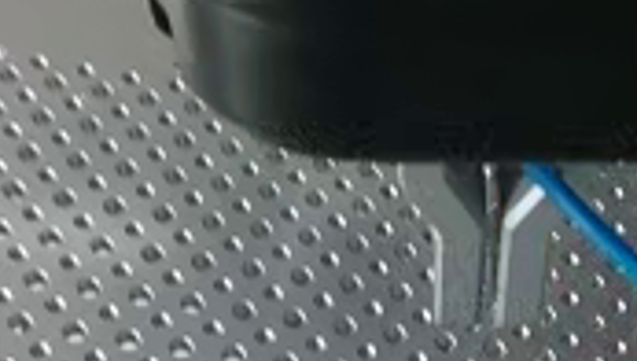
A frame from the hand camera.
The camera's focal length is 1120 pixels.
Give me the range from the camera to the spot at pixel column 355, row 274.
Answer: 45.1 centimetres
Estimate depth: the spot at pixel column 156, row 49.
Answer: 51.7 centimetres
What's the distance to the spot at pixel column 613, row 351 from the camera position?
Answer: 44.2 centimetres
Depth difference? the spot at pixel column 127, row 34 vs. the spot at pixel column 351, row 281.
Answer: 7.0 centimetres
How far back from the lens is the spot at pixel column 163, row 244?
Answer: 45.3 centimetres
